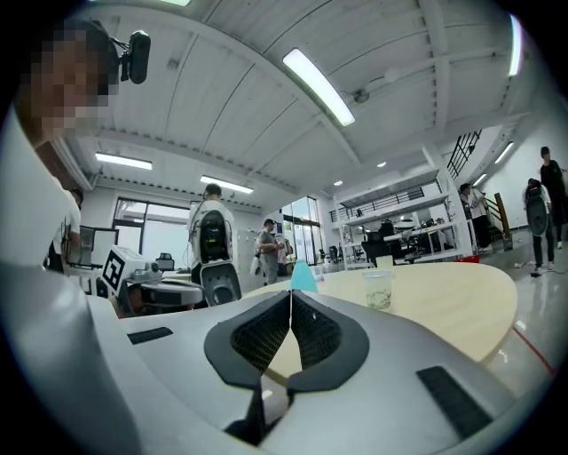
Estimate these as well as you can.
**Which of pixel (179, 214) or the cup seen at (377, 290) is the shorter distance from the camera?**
That's the cup seen at (377, 290).

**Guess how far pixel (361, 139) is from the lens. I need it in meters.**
It's about 2.164 m away.

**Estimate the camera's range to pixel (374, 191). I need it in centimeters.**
Approximately 207.9 cm.

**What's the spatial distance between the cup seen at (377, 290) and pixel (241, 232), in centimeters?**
The distance is about 403.6 cm.

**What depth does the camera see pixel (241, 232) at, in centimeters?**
Maybe 393.7 cm.

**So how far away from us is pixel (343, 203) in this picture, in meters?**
It's about 2.521 m away.

